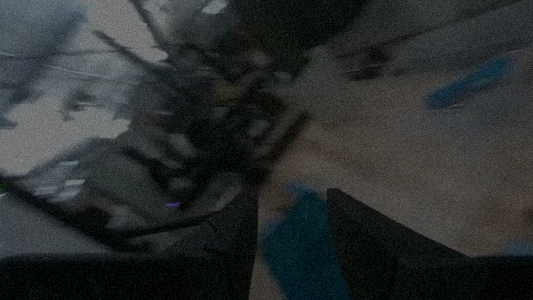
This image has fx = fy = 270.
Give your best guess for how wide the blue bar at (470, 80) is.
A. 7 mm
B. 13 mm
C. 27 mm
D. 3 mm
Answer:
C
